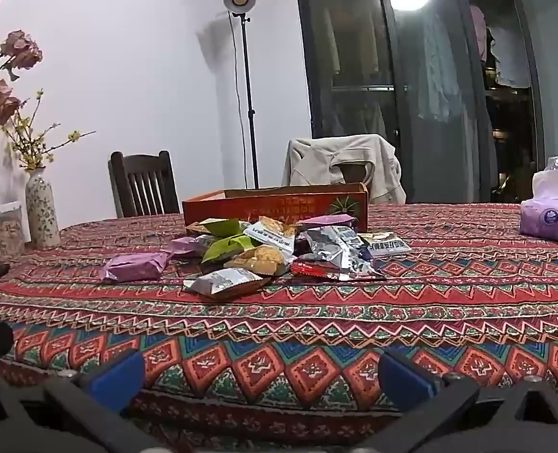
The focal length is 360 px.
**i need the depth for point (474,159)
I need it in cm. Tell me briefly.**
213 centimeters, roughly.

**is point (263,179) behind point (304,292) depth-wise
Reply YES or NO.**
YES

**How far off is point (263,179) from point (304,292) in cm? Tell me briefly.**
Approximately 191 centimeters.

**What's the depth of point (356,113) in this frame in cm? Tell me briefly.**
223 centimeters or so.

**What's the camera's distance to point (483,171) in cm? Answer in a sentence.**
Its depth is about 205 centimeters.

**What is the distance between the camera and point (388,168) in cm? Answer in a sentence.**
It's 147 centimeters away.

